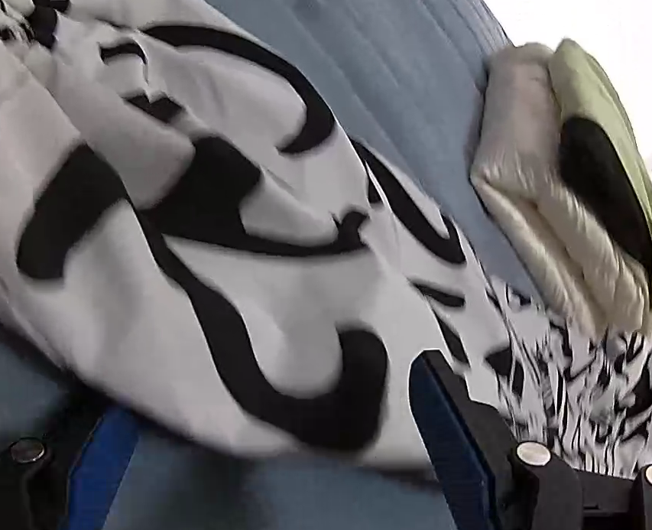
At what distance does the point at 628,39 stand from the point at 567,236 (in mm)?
1052

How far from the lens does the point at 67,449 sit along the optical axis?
0.07 metres

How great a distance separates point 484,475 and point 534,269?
1.317 ft

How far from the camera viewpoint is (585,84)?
43.0 centimetres

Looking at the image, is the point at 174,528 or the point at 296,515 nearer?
the point at 174,528

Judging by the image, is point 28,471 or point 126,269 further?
point 126,269

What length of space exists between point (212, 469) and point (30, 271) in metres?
0.08

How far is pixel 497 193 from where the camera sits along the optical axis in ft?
1.38

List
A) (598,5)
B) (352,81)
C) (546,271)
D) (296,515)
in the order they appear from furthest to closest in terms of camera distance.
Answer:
(598,5) > (546,271) > (352,81) > (296,515)

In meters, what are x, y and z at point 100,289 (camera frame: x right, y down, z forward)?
(-0.047, 0.006, 0.089)

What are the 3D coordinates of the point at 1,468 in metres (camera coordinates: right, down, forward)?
(-0.055, 0.037, 0.062)

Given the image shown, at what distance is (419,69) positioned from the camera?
41.4 cm

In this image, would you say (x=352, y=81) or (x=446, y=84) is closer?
(x=352, y=81)

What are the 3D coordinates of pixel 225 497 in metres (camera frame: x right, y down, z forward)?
(-0.028, 0.069, 0.124)

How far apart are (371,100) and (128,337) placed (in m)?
0.26

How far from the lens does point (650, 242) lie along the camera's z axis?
0.40 meters

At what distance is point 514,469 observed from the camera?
2.99 inches

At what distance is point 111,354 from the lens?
88 mm

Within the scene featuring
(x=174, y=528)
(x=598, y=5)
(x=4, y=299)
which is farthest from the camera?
(x=598, y=5)

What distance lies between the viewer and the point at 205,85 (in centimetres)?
15.3

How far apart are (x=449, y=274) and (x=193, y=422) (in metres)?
0.20

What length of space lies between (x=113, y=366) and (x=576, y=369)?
18.30 inches

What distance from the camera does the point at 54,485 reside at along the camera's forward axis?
0.210 ft
